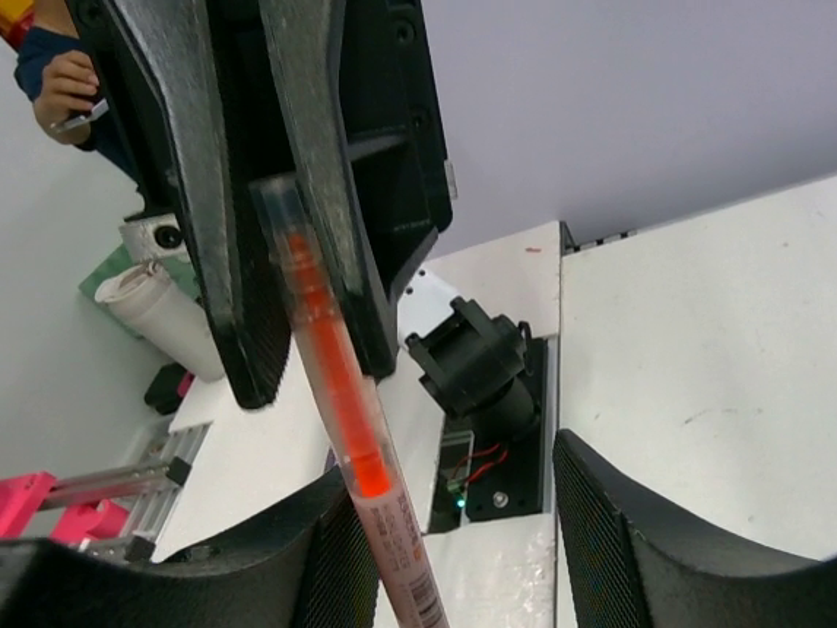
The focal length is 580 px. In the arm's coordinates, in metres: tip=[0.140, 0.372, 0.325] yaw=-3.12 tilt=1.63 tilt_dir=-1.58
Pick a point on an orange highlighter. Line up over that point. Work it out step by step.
Orange highlighter: pixel (345, 395)
Going straight down, the gripper lands at: (473, 428)
Offset right in the image: about 0.006 m, ignoring height (the point only appears left of the landing spot because of the viewpoint)
Offset up in the image: about -0.034 m, ignoring height (the point only appears above the landing spot because of the viewpoint)
Image right, in the arm's axes = (cos(yaw), sin(yaw)) = (cos(-3.12), sin(-3.12)) = (-1.000, -0.022)
Image up, in the arm's axes = (-sin(yaw), cos(yaw)) = (0.022, -1.000)
Move = offset right * image right + offset up * image up = 0.006 * (-1.000, -0.022) + (-0.034) * (0.022, -1.000) = (-0.007, 0.034) m
Goal = tip + move = (0.140, 0.372) + (-0.007, 0.034) = (0.133, 0.406) m
Length of the move = sqrt((-0.007)^2 + 0.034^2) = 0.035 m
Lined up before moving (within 0.02 m)? 0.035 >= 0.02, so no
